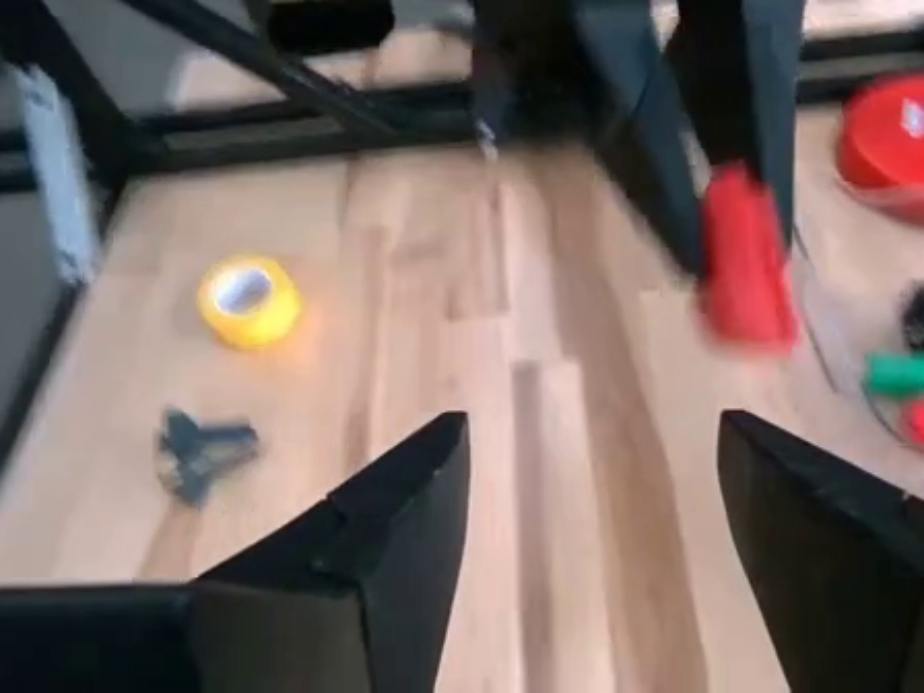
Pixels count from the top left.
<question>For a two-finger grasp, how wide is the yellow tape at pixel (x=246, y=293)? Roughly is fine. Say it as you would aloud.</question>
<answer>six centimetres</answer>
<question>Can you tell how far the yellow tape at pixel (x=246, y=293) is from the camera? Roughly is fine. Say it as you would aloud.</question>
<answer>forty-seven centimetres</answer>
